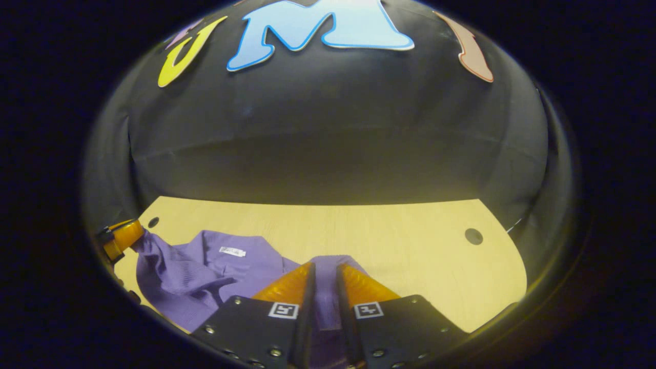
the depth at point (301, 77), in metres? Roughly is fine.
Around 0.22 metres.
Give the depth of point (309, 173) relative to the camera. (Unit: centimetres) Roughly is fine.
The depth is 33 centimetres.
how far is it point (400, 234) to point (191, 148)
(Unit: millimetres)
Around 544 millimetres, point to point.
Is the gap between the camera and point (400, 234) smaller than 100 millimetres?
No.
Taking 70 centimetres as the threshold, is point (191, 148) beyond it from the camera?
No.
